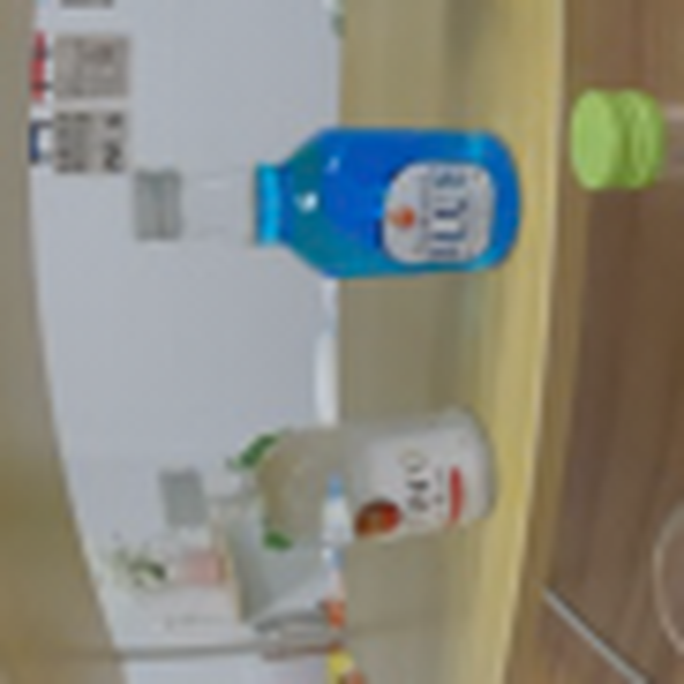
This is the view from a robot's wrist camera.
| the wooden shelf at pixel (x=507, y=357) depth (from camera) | 0.184 m |
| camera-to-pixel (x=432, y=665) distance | 0.275 m |
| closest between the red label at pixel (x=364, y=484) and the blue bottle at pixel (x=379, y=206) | The blue bottle |
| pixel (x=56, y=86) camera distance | 1.675 m |
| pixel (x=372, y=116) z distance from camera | 0.274 m |
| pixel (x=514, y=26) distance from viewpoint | 0.156 m |
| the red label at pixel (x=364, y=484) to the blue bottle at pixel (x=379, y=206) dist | 0.079 m |
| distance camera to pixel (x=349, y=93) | 0.302 m |
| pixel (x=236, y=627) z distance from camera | 1.417 m |
